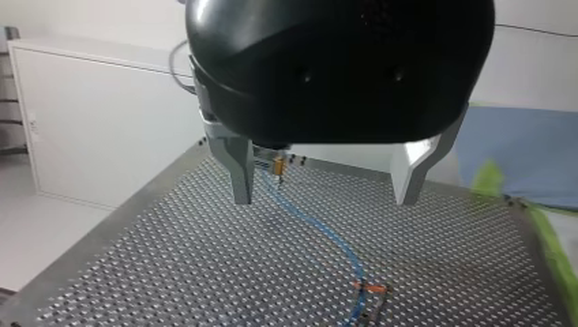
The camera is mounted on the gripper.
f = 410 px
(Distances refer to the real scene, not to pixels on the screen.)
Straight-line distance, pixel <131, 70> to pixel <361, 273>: 51 inches.
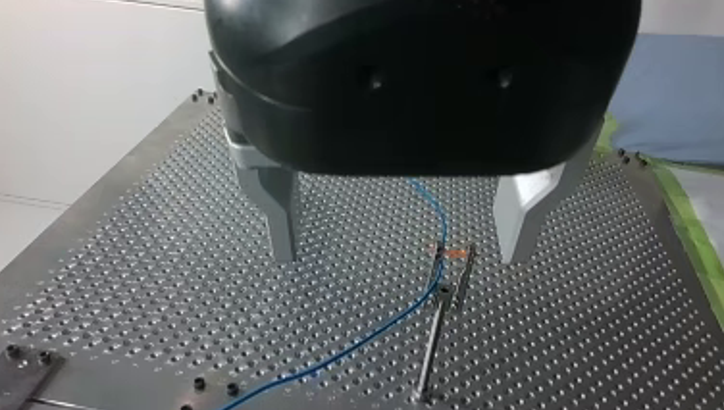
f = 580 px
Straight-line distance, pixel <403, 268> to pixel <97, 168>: 56 inches.
